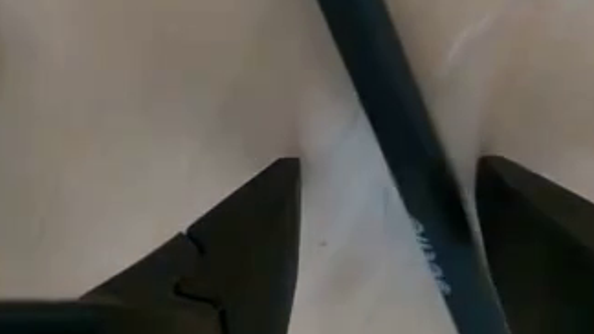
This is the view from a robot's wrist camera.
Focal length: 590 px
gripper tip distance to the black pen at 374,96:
18 millimeters
